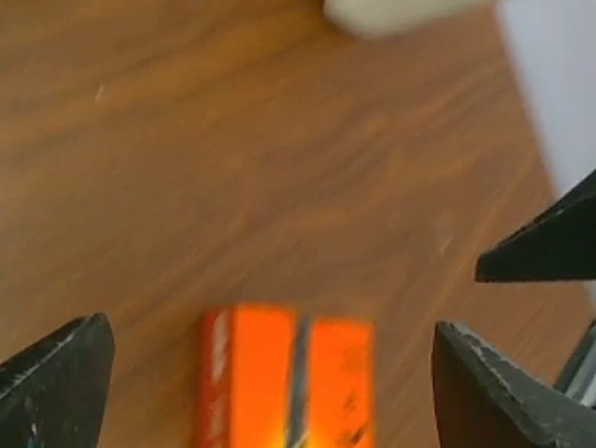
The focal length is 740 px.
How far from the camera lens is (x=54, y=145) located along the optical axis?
0.313 meters

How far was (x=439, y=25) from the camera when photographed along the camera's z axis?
590mm

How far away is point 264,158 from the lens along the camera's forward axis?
0.409 metres

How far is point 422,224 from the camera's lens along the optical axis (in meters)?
0.517

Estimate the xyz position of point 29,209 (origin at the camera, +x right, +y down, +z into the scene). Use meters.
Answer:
(-0.108, -0.006, 0.300)

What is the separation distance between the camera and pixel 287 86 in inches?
17.10

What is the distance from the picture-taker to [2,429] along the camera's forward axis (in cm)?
9.6

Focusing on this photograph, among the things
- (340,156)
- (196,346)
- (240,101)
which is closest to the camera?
(196,346)

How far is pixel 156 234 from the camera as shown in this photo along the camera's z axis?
34.5 cm

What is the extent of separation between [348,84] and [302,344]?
0.623 feet

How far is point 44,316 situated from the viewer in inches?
11.65

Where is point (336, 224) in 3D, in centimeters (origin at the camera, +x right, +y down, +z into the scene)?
(2.3, 0.0, 44.6)

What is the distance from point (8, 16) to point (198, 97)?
4.06 inches

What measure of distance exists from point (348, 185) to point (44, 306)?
0.219 meters

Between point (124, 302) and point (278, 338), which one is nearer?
point (124, 302)

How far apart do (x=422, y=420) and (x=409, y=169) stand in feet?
0.558

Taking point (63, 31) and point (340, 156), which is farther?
point (340, 156)

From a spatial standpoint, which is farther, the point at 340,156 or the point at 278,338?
the point at 340,156

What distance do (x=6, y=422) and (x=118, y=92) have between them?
265mm

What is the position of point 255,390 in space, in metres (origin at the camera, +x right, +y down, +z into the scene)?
(-0.020, 0.076, 0.341)

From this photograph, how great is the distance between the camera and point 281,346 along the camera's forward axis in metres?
0.359

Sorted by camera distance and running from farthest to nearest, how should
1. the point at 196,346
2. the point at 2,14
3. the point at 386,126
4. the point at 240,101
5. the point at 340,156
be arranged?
the point at 386,126 → the point at 340,156 → the point at 240,101 → the point at 196,346 → the point at 2,14

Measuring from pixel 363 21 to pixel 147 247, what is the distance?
21.4cm
